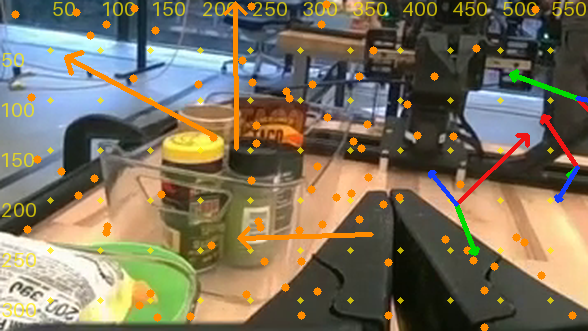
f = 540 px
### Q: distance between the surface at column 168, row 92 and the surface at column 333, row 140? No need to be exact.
Around 3.6m.

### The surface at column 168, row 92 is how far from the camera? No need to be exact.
I'd estimate 4.2m.

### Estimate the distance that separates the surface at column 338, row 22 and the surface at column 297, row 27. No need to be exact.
Around 0.2m.

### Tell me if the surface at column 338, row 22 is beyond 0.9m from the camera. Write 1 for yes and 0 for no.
1

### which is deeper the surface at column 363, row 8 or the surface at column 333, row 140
That would be the surface at column 363, row 8.

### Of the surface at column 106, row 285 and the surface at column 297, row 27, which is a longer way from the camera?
That's the surface at column 297, row 27.

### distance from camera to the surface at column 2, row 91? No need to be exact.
4.0m or so.

